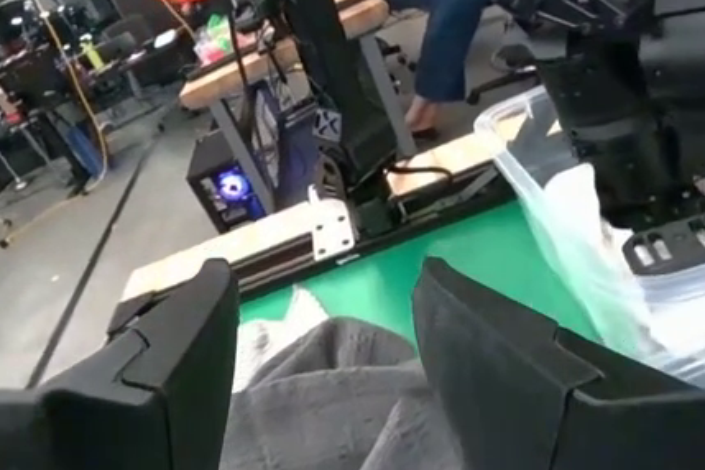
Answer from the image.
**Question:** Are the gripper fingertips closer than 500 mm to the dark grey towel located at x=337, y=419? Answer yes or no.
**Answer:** yes

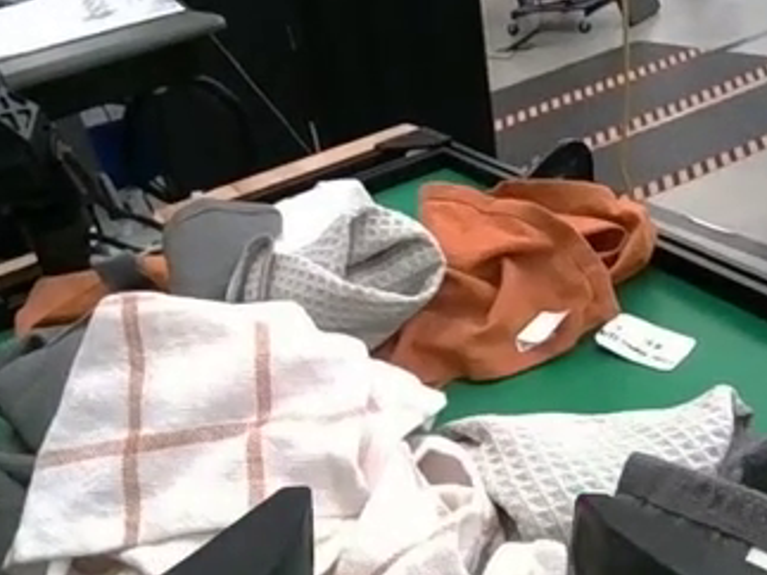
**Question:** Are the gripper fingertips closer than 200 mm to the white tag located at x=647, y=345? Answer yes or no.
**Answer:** no

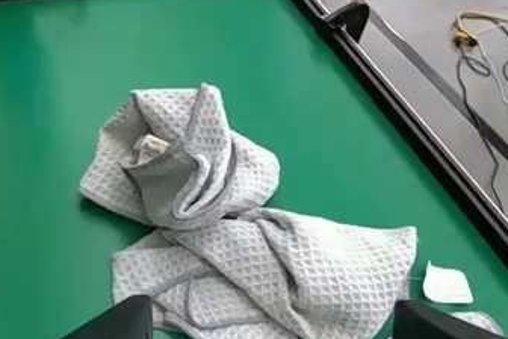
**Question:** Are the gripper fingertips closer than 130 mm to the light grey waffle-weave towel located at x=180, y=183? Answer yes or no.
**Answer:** no

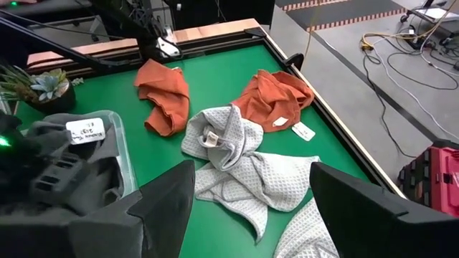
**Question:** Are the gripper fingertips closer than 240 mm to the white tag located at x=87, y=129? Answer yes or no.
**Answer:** no

